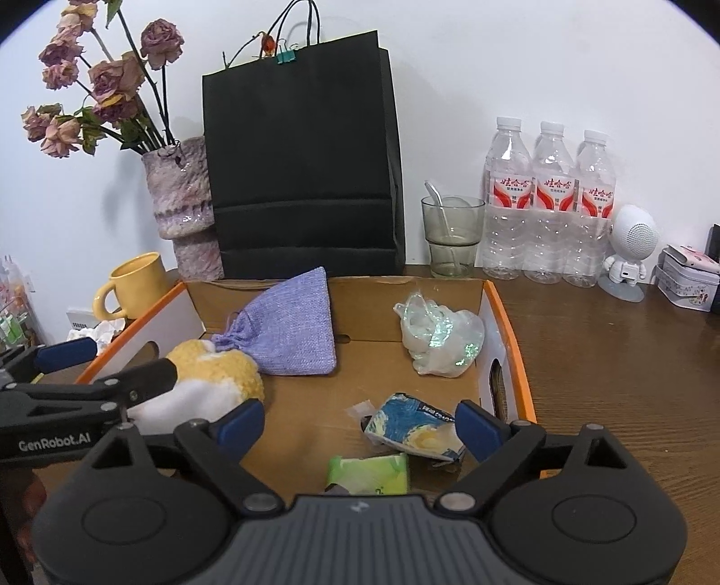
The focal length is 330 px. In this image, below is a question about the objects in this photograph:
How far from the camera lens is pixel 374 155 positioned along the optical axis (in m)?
0.337

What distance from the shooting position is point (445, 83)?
362mm

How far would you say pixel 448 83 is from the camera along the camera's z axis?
0.360 m

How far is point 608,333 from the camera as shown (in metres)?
0.318

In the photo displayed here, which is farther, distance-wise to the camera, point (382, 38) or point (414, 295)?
point (382, 38)

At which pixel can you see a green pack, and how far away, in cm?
(368, 473), 19.3 cm

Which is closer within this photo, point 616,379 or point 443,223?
point 616,379

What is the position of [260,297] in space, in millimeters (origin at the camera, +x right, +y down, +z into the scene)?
(-99, -28, 321)

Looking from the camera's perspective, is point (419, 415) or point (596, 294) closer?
point (419, 415)

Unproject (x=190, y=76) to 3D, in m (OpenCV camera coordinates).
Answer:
(-0.302, -0.440, 0.410)

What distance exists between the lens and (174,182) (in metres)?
0.406

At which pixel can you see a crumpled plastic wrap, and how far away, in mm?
(440, 338), 259 mm

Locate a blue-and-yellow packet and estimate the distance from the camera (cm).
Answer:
[413, 428], 21.9 cm

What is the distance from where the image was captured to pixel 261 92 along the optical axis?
329 mm

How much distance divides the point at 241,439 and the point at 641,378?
360mm

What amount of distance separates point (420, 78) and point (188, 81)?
0.401m

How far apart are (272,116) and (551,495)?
0.437 m

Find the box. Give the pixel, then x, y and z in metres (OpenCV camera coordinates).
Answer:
(504, 325), at (0.103, 0.000, 0.227)

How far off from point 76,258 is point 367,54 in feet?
3.325

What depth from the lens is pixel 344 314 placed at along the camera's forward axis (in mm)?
334

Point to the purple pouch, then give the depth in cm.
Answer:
(288, 333), 30.0 cm

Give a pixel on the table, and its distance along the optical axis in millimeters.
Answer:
(629, 360), 275 millimeters

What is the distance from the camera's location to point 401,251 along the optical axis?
1.432 feet
